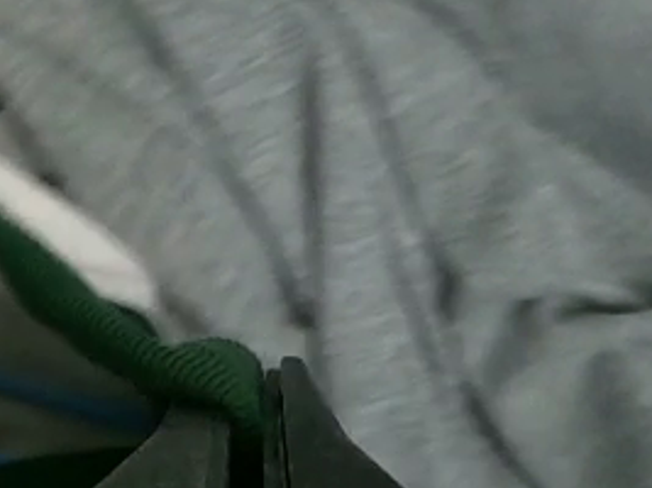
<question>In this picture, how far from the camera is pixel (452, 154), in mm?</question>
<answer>Maybe 216 mm.</answer>
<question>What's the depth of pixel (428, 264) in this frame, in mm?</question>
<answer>221 mm from the camera.</answer>
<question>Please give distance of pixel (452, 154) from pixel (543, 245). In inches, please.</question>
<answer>Around 1.2 in.</answer>
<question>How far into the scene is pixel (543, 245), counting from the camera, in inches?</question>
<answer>It's roughly 8.8 in from the lens.</answer>
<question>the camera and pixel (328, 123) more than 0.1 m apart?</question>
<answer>yes</answer>
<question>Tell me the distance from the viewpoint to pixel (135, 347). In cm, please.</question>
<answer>Close to 13.3 cm.</answer>
